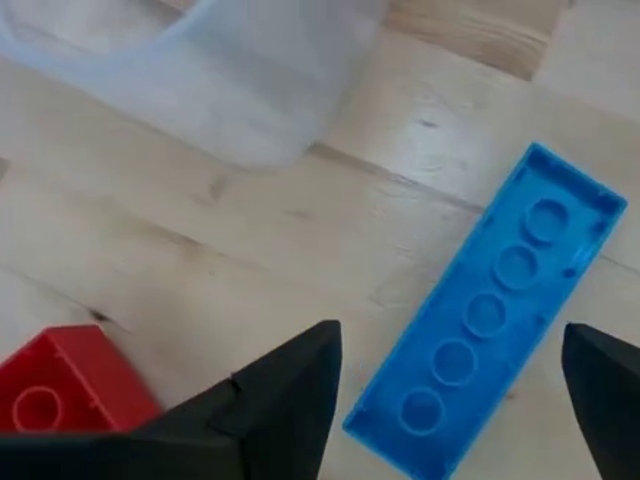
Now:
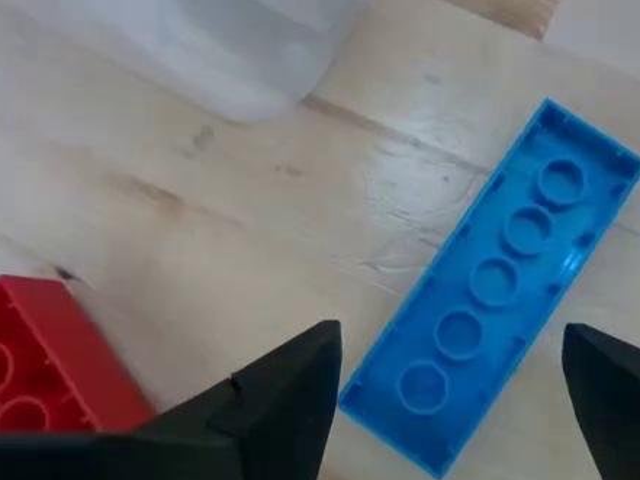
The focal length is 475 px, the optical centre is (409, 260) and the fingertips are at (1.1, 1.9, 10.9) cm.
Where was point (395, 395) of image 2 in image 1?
[396, 419]
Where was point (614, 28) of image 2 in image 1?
[600, 68]
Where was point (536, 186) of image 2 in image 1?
[524, 224]
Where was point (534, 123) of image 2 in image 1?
[522, 166]
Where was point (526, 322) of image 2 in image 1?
[515, 350]
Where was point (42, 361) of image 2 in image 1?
[88, 404]
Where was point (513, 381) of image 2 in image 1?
[507, 401]
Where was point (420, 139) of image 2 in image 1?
[418, 181]
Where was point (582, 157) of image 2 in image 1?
[567, 197]
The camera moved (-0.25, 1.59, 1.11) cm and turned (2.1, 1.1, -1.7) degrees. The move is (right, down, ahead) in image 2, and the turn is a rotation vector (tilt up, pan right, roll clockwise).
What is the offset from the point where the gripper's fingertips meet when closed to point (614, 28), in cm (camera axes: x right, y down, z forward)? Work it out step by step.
Same point in image 1: (600, 68)
Lens distortion: small
With the camera's turn undone = (600, 68) rotated by (-2.1, -1.1, 1.7) degrees = (592, 95)
Disparity in y = 95 − 28 = 67 px
Pixels from centre = 95 − 260 = -165 px
Depth = (focal length × move down − pixels from centre × move ahead) / disparity = (475 × 1.59 − (-165) × 1.11) / 67 = (755.25 − (-183.15)) / 67 = 938.4 / 67 = 14.0 cm
Right of the camera = (x − centre x) × depth / focal length = (614 − 409) × 14.0 / 475 = 6.0 cm
Down from the camera = (y − centre y) × depth / focal length = (28 − 260) × 14.0 / 475 = -6.8 cm
Offset = (right, down, depth) − fingertips = (6.0, -6.8, 14.0) − (1.1, 1.9, 10.9) = (4.9, -8.7, 3.1) cm
Would closing now pinch that exact spot? no
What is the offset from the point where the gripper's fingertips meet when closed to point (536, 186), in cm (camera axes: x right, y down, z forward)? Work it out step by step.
Same point in image 1: (524, 224)
Lens distortion: small
With the camera's turn undone = (524, 224) rotated by (-2.1, -1.1, 1.7) degrees = (515, 245)
Disparity in y = 245 − 186 = 59 px
Pixels from centre = 245 − 260 = -15 px
Depth = (focal length × move down − pixels from centre × move ahead) / disparity = (475 × 1.59 − (-15) × 1.11) / 59 = (755.25 − (-16.65)) / 59 = 771.9 / 59 = 13.1 cm
Right of the camera = (x − centre x) × depth / focal length = (536 − 409) × 13.1 / 475 = 3.5 cm
Down from the camera = (y − centre y) × depth / focal length = (186 − 260) × 13.1 / 475 = -2.0 cm
Offset = (right, down, depth) − fingertips = (3.5, -2.0, 13.1) − (1.1, 1.9, 10.9) = (2.4, -3.9, 2.2) cm
Would closing now pinch that exact spot? no
